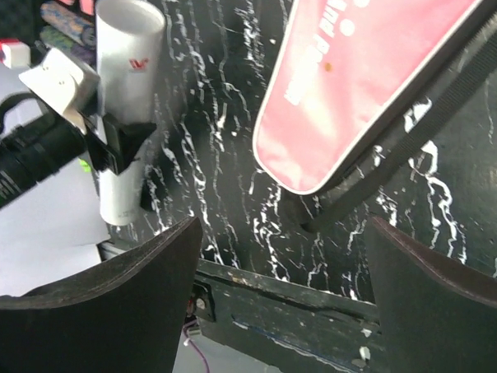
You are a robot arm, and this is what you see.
required lateral move for the black strap seen at (364, 189) = Right.
the bag seen at (350, 80) left/right from fingers = 5.7 centimeters right.
the black strap seen at (364, 189) along-axis offset from fingertips = 13.9 centimeters.
remaining TCP advance to the bag seen at (350, 80) = 18.7 centimeters.
